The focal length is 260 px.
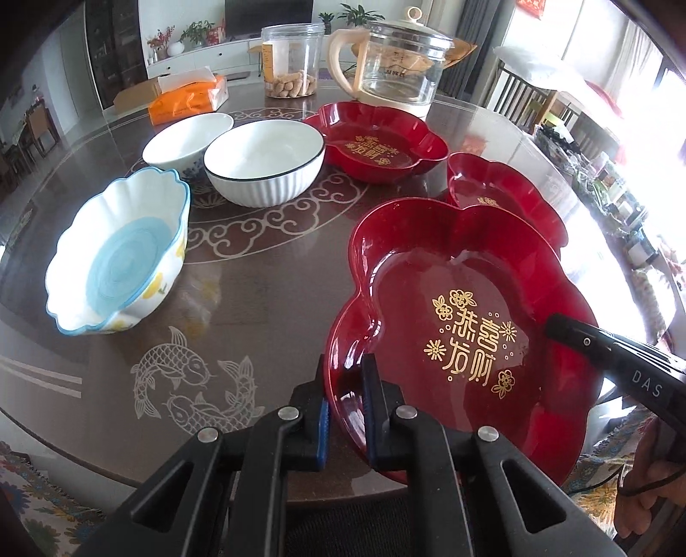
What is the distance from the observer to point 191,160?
0.202m

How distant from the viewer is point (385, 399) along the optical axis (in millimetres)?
84

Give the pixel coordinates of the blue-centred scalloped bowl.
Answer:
(120, 253)

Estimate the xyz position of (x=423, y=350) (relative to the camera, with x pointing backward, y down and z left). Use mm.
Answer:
(-134, 30, -41)

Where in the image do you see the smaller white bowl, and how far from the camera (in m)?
(187, 142), 0.242 m

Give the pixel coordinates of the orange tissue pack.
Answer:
[189, 97]

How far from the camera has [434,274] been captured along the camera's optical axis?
0.156 m

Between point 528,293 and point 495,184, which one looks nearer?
point 528,293

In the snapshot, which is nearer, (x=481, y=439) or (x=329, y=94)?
(x=481, y=439)

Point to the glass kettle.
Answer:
(399, 73)

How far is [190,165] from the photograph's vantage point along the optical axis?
208mm

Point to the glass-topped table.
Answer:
(266, 291)

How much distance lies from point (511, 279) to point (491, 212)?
1.92 inches

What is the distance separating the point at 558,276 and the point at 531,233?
34 mm

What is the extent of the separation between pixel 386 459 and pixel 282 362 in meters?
0.127

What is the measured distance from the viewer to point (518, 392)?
0.124m

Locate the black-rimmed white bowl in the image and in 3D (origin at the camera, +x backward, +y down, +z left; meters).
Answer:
[264, 161], at (-0.234, -0.136, 0.084)

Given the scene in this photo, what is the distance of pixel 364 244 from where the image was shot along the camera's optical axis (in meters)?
0.137

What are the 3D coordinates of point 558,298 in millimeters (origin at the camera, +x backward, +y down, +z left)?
(-133, 2, -139)

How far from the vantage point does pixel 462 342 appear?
0.452ft

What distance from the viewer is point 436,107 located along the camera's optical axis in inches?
17.39

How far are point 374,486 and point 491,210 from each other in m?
0.200

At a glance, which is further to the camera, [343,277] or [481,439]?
[343,277]
